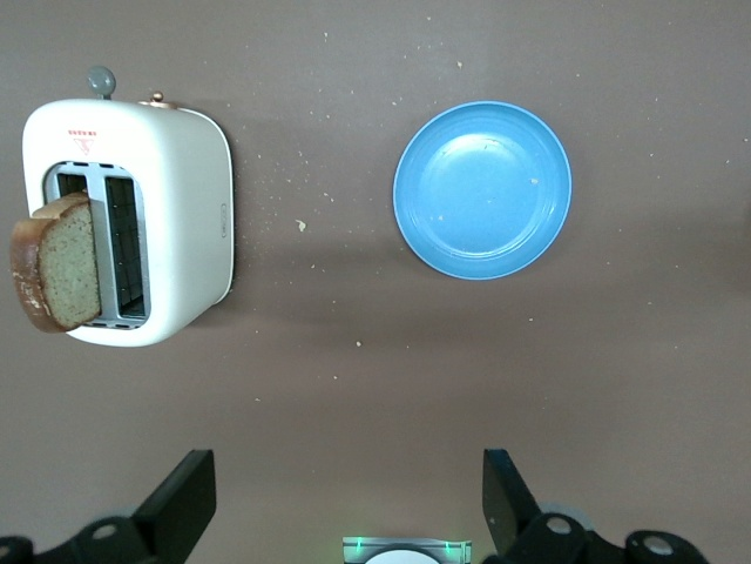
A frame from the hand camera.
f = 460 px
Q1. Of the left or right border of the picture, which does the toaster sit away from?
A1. right

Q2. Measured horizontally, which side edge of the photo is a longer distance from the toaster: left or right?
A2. right

